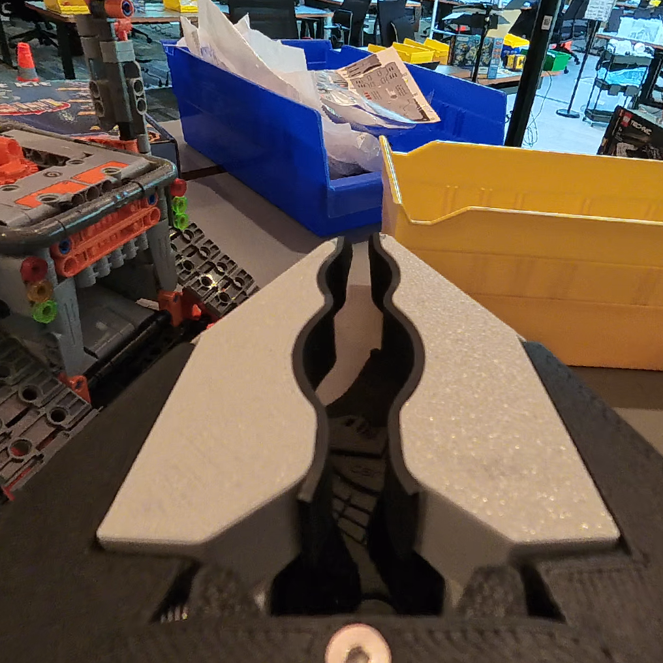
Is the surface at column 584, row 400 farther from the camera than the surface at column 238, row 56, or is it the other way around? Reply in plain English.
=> It's the surface at column 238, row 56.
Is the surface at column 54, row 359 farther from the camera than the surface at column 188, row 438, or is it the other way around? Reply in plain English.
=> It's the surface at column 54, row 359.
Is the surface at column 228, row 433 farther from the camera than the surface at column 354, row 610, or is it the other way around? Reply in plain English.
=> It's the surface at column 354, row 610.
